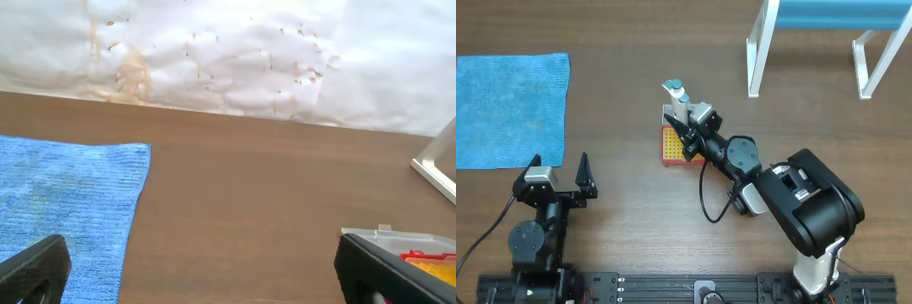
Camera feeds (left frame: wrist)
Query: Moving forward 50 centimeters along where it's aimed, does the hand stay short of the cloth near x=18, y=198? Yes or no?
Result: No.
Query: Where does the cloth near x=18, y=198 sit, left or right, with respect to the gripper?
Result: Hmm, left.
